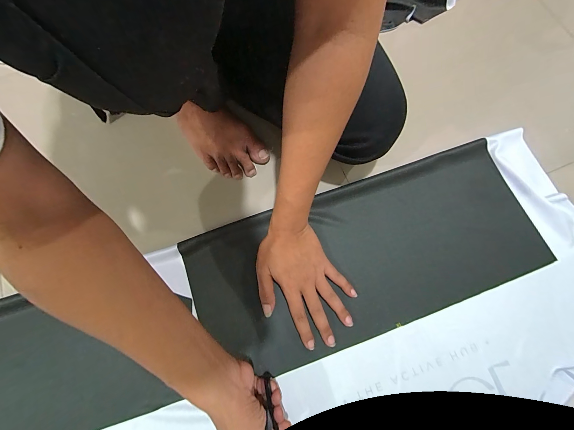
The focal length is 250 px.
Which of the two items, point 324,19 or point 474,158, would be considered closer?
point 324,19

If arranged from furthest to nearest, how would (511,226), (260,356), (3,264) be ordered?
(511,226), (260,356), (3,264)

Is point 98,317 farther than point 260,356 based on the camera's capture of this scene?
No

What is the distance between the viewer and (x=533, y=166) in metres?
0.459

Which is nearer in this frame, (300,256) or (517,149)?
(300,256)

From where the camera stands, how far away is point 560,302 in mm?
399

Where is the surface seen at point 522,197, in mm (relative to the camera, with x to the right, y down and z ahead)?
(414, -31, 441)

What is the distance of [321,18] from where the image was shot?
0.722 feet

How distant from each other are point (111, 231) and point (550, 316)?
62.9 centimetres

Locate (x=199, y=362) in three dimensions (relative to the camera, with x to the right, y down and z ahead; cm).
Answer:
(-9.4, 15.8, 26.8)

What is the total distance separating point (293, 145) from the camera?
304mm

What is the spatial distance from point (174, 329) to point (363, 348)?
0.896 ft

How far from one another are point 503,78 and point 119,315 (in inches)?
38.19

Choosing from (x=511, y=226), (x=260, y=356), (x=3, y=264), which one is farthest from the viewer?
(x=511, y=226)

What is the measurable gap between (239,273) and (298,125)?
255 mm

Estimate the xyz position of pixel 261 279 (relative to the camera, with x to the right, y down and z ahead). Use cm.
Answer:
(-3.8, 9.8, 37.9)

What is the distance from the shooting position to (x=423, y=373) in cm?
36.9

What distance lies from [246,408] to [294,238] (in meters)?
0.213

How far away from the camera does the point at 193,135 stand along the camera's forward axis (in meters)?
0.441

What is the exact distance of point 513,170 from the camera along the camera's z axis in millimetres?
448

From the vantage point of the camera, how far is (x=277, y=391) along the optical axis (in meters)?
0.324

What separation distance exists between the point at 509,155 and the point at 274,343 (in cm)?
52.5

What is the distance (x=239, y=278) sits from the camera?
41.4 centimetres
